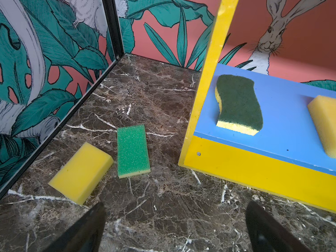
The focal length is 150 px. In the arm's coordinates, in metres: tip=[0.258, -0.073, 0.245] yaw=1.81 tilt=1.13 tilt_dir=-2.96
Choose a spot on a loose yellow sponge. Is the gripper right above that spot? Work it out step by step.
Loose yellow sponge: at (81, 173)
Going straight down, the gripper lands at: (157, 236)
Gap right in the image: about -0.159 m
Gap up in the image: about 0.096 m
Image right, in the arm's axes = (cos(yaw), sin(yaw)) = (cos(1.81), sin(1.81)) = (-0.237, 0.972)
Image up, in the arm's axes = (-sin(yaw), cos(yaw)) = (-0.972, -0.237)
Move = gap right * image right + gap up * image up = -0.159 * (-0.237, 0.972) + 0.096 * (-0.972, -0.237) = (-0.056, -0.177) m
Target = tip + move = (0.258, -0.073) + (-0.056, -0.177) = (0.202, -0.250) m
Length of the move = sqrt((-0.056)^2 + (-0.177)^2) = 0.186 m
Lined up (within 0.02 m)? 0.186 >= 0.02, so no
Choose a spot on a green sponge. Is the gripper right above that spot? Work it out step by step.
Green sponge: at (132, 150)
Going straight down, the gripper lands at: (157, 236)
Gap right in the image: about -0.066 m
Gap up in the image: about 0.152 m
Image right, in the arm's axes = (cos(yaw), sin(yaw)) = (cos(1.81), sin(1.81)) = (-0.237, 0.972)
Image up, in the arm's axes = (-sin(yaw), cos(yaw)) = (-0.972, -0.237)
Move = gap right * image right + gap up * image up = -0.066 * (-0.237, 0.972) + 0.152 * (-0.972, -0.237) = (-0.132, -0.100) m
Target = tip + move = (0.258, -0.073) + (-0.132, -0.100) = (0.126, -0.173) m
Length of the move = sqrt((-0.132)^2 + (-0.100)^2) = 0.166 m
Lined up (within 0.02 m)? 0.166 >= 0.02, so no
